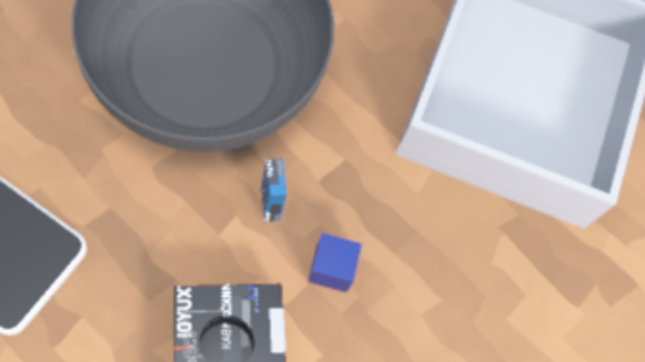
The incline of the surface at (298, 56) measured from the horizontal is 42 deg.
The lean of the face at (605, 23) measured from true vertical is 2 deg.
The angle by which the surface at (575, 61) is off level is 0 deg.
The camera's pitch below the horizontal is 67 deg.
